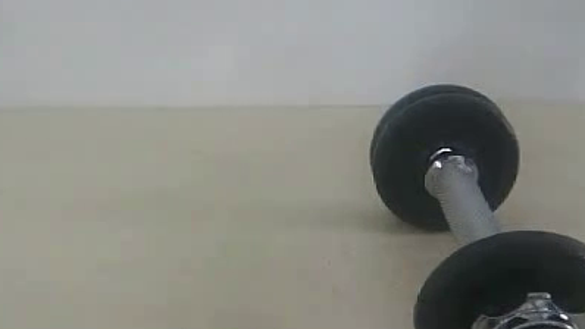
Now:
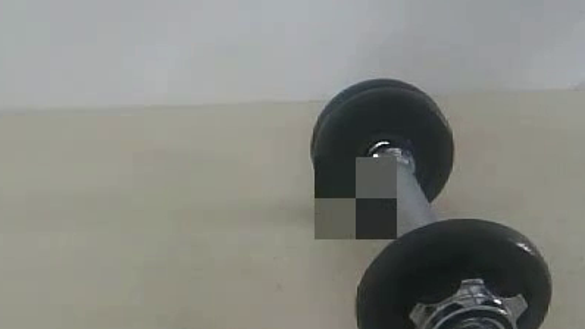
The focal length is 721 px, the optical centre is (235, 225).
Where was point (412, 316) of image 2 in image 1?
[474, 328]
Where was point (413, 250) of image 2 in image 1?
[476, 261]
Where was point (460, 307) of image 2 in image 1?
[525, 321]
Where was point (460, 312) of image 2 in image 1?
[525, 326]
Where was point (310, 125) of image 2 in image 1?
[370, 130]
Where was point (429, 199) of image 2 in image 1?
[493, 209]
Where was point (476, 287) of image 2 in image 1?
[543, 301]
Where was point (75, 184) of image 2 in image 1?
[135, 184]
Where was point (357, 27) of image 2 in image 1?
[422, 32]
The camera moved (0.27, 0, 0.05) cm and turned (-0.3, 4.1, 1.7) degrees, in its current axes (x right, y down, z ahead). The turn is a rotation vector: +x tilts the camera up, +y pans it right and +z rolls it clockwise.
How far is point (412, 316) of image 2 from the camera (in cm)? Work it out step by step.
In image 1: (474, 328)
Lens distortion: small
Corrected for the turn = (474, 328) rotated by (0.3, -4.1, -1.7) degrees = (421, 316)
Disparity in x = 421 - 412 = 9 px, too small to triangulate
Depth by eye ≈ 28.6 cm
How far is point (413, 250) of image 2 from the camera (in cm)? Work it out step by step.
In image 1: (476, 261)
Lens distortion: small
Corrected for the turn = (476, 261) rotated by (0.3, -4.1, -1.7) degrees = (421, 250)
Disparity in x = 421 - 413 = 8 px, too small to triangulate
Depth by eye ≈ 28.3 cm
